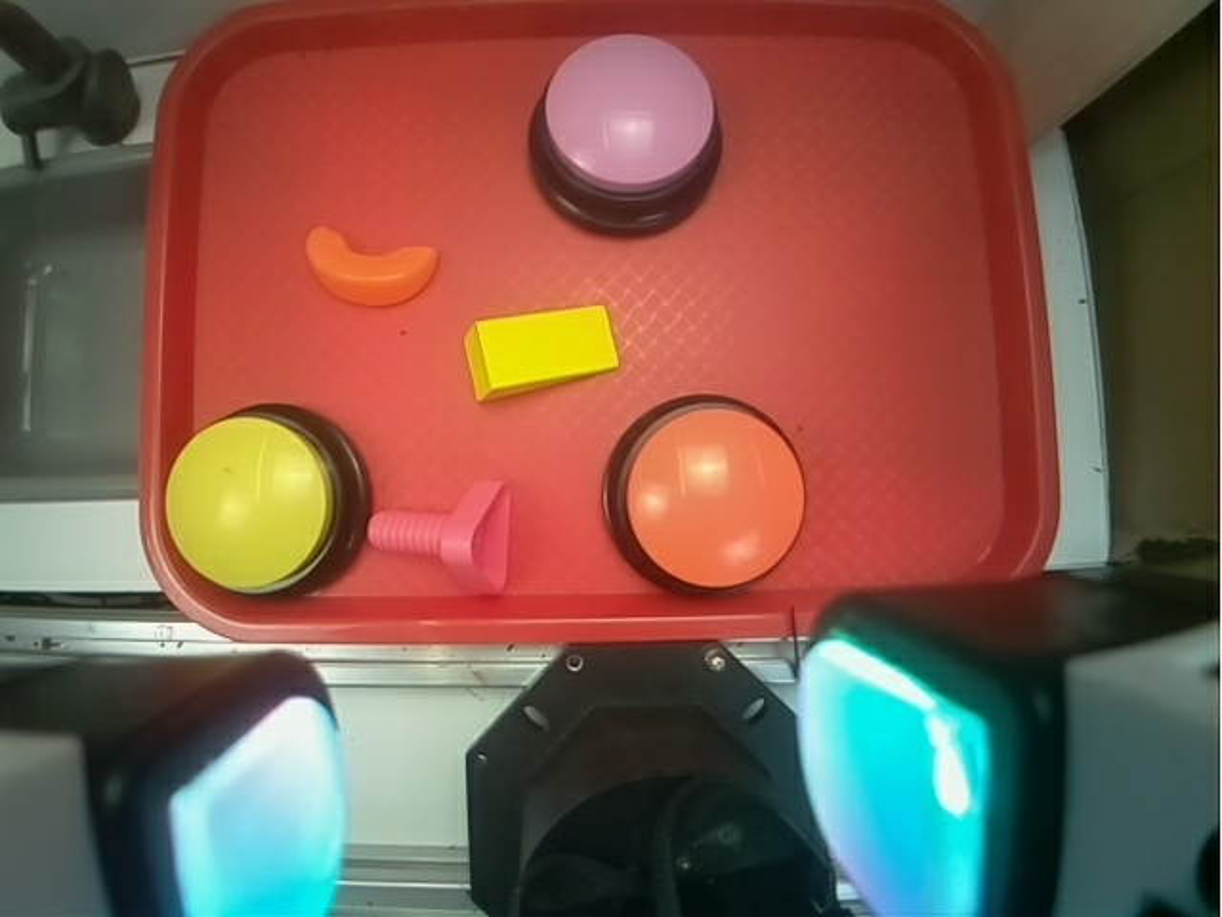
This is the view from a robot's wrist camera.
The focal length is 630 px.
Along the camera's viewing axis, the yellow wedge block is 27.1cm out.
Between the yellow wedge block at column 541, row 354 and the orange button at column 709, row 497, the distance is 9.3cm.
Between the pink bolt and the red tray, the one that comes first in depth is the pink bolt.
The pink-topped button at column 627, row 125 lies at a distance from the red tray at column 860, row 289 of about 12.9cm.
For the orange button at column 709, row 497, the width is 8.2cm.
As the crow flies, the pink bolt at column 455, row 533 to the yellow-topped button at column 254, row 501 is 8.7cm.
